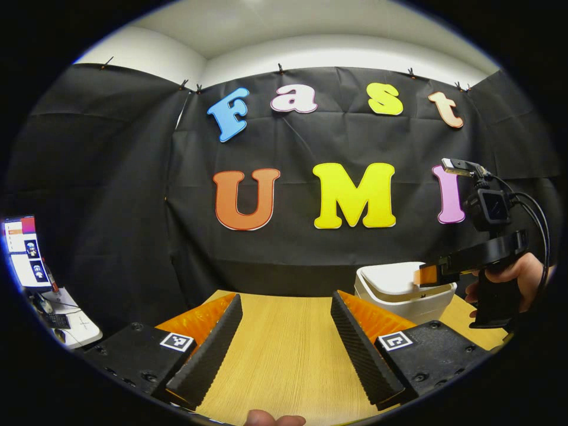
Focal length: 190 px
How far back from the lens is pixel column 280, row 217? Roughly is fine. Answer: 752 millimetres.
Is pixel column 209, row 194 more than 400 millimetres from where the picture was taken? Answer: Yes.
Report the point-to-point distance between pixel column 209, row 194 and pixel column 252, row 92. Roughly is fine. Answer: 608 millimetres.
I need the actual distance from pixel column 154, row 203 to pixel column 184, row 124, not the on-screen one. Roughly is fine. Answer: 470 millimetres.
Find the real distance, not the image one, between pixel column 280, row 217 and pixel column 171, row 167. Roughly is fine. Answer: 580 millimetres.
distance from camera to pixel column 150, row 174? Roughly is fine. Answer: 664 millimetres.
